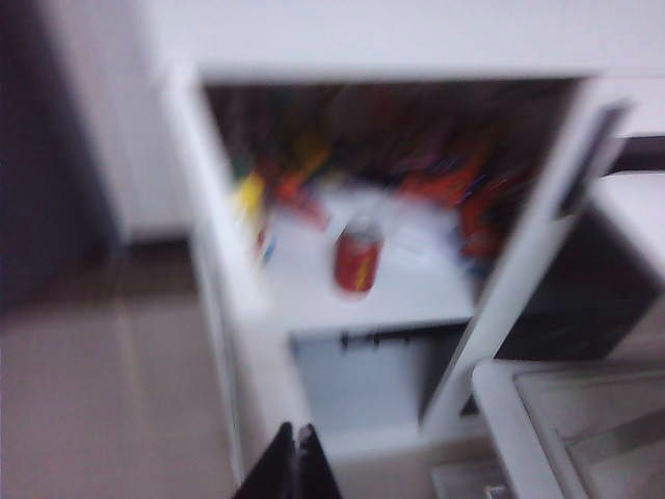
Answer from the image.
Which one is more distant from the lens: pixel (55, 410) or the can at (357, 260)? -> pixel (55, 410)
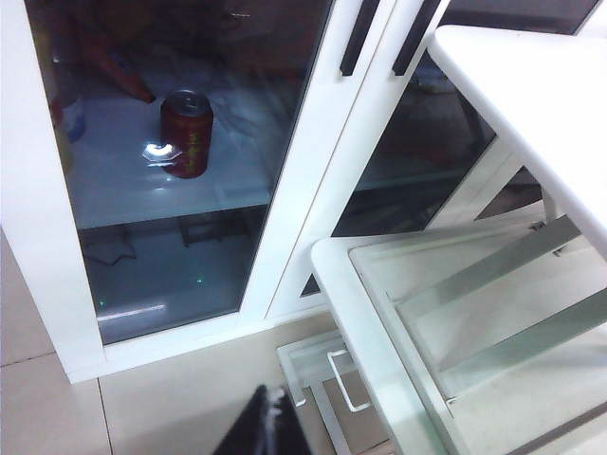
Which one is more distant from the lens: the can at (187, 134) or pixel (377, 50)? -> the can at (187, 134)
